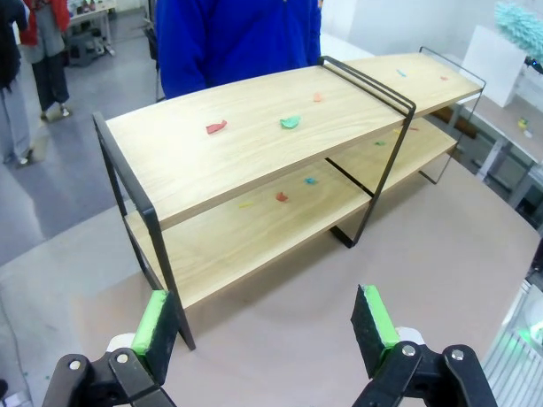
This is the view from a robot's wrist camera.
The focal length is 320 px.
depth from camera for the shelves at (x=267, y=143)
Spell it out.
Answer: Thirty-seven centimetres.
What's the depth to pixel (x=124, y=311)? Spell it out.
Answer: Fifty-three centimetres.
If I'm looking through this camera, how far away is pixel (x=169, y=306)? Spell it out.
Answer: Thirteen centimetres.
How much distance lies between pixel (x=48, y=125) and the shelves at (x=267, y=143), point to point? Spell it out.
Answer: Two hundred seventy-two centimetres.
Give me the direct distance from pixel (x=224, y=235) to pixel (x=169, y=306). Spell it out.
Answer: Thirty-eight centimetres.
